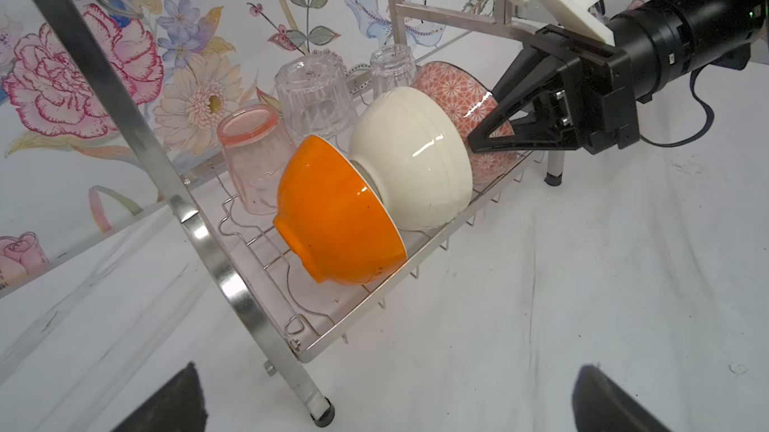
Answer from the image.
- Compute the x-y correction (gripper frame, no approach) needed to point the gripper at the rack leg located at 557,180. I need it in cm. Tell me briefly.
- Go 18 centimeters right and 10 centimeters down.
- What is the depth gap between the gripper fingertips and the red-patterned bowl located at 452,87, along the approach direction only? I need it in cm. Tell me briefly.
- Around 23 centimeters to go.
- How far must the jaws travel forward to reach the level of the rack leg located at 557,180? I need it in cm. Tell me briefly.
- 30 centimeters along the approach axis.
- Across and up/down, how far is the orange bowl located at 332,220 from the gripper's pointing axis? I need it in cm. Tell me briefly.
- It's 3 centimeters left and 4 centimeters down.
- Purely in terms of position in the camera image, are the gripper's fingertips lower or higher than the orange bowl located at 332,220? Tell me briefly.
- The gripper's fingertips are lower in the camera image.
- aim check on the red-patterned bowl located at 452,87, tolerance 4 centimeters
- no
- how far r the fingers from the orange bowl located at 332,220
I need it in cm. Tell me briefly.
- The gap is 15 centimeters.
